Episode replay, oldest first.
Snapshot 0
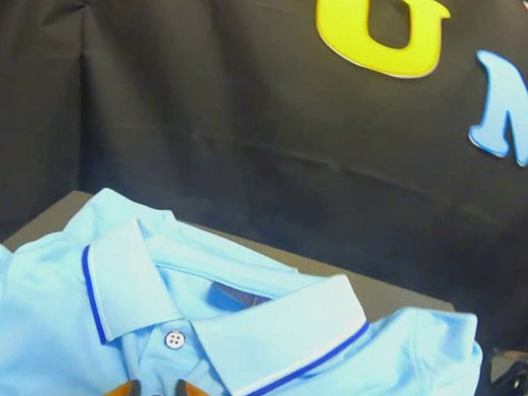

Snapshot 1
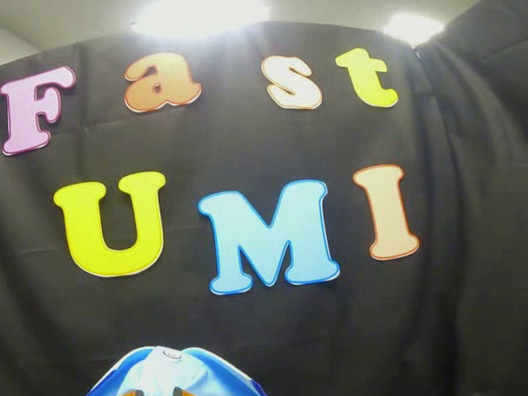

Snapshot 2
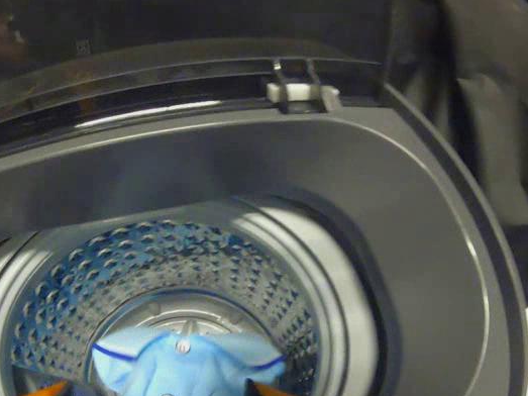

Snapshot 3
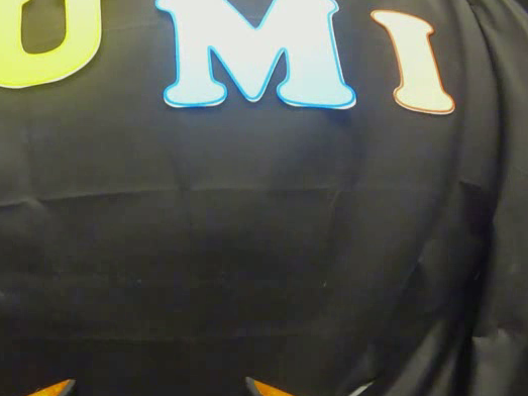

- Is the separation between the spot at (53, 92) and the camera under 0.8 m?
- Yes.
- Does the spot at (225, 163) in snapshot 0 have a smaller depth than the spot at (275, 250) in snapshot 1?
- Yes.
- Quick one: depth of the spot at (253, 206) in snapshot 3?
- 0.638 m.
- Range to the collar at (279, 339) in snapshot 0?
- 0.164 m.
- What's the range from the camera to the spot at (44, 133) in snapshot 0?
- 0.557 m.
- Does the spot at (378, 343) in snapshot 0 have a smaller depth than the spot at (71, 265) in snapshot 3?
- Yes.
